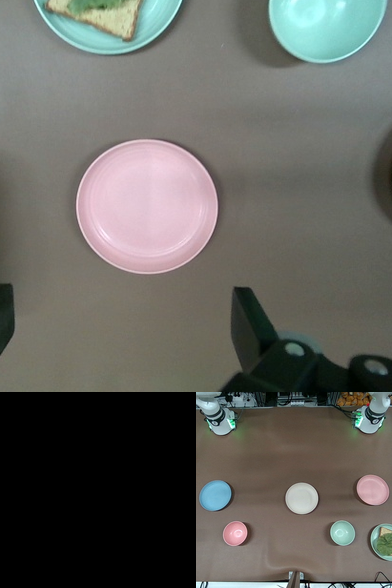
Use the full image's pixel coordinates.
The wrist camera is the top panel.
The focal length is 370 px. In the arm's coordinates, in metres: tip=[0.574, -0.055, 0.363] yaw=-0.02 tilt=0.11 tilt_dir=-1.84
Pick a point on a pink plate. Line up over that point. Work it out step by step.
Pink plate: pixel (146, 206)
Spot straight below the gripper: (146, 162)
Offset right in the picture ~ -0.002 m
Offset up in the picture ~ -0.066 m
Picture right, in the arm's axes = (cos(yaw), sin(yaw)) = (cos(-0.02), sin(-0.02)) = (1.000, -0.020)
Picture up, in the arm's axes = (-sin(yaw), cos(yaw)) = (0.020, 1.000)
Move = offset right * picture right + offset up * picture up = -0.002 * (1.000, -0.020) + (-0.066) * (0.020, 1.000) = (-0.003, -0.066) m
Goal = tip + move = (0.574, -0.055) + (-0.003, -0.066) = (0.571, -0.121) m
Length of the move = sqrt((-0.003)**2 + (-0.066)**2) = 0.066 m
Lined up to begin with (within 0.02 m)? 0.066 >= 0.02, so no
